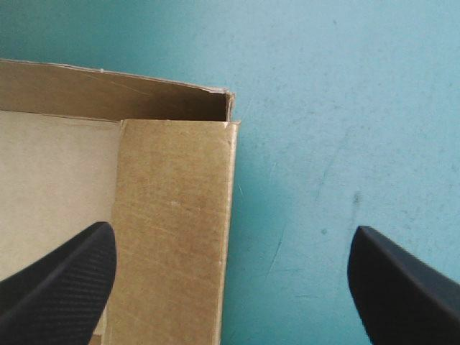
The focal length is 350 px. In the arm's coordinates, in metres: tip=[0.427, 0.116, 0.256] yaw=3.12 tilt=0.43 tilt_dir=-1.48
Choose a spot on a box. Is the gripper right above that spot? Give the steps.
Box: at (101, 157)
Where the gripper would land: (240, 208)
Error right in the image ≈ -0.117 m
Error up in the image ≈ 0.039 m
Image right, in the arm's axes = (cos(yaw), sin(yaw)) = (cos(3.12), sin(3.12)) = (-1.000, 0.022)
Image up, in the arm's axes = (-sin(yaw), cos(yaw)) = (-0.022, -1.000)
Move = error right × image right + error up × image up = -0.117 × (-1.000, 0.022) + 0.039 × (-0.022, -1.000) = (0.116, -0.042) m
New position = tip + move = (0.427, 0.116) + (0.116, -0.042) = (0.543, 0.074) m
Length of the move = √(0.116² + (-0.042)²) = 0.123 m
Lined up (within 0.02 m)? 0.123 ≥ 0.02, so no
